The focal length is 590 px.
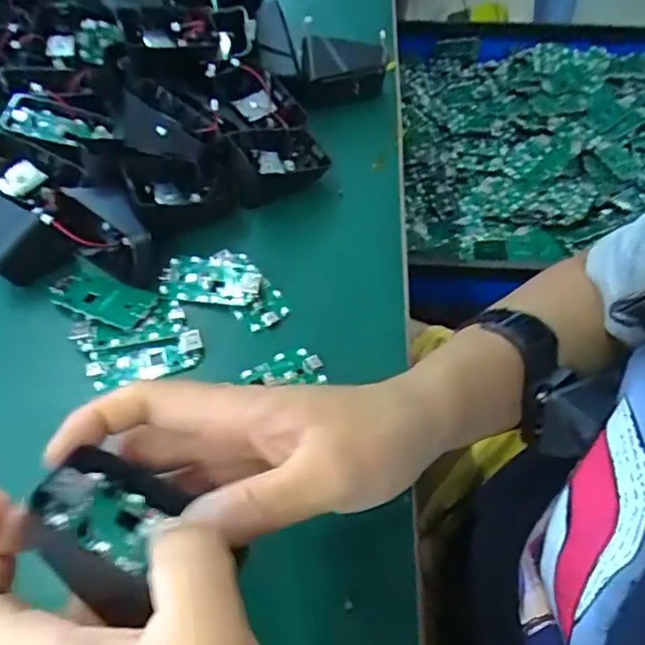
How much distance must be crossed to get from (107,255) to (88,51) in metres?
0.202

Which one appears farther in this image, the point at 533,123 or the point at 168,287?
the point at 533,123

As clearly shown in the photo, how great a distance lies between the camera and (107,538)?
185 millimetres

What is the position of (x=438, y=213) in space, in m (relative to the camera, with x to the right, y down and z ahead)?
(0.135, -0.127, 0.682)

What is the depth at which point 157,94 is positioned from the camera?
0.413 metres

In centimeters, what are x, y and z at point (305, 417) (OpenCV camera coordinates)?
(-0.6, 3.5, 21.4)

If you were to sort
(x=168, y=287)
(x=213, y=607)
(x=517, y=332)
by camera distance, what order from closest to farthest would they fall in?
(x=213, y=607)
(x=517, y=332)
(x=168, y=287)

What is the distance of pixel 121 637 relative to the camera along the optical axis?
16.0cm

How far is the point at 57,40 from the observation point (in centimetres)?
47.2

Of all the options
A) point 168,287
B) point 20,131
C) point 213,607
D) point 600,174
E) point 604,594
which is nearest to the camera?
point 213,607

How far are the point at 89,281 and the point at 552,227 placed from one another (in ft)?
1.601

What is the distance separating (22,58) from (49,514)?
44.3cm

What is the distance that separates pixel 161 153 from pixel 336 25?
1.260ft

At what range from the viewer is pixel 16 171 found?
1.314 ft

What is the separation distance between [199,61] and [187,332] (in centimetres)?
20.9

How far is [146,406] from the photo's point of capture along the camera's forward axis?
0.701ft

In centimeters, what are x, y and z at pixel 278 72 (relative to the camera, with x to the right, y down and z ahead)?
(-3.4, -19.1, 44.8)

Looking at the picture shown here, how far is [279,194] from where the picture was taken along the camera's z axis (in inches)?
15.74

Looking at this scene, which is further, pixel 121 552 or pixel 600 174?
pixel 600 174

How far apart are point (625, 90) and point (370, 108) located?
18.55 inches

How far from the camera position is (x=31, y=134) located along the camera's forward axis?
0.404 metres

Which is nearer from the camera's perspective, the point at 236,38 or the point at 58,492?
the point at 58,492

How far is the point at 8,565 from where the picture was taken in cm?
19.9
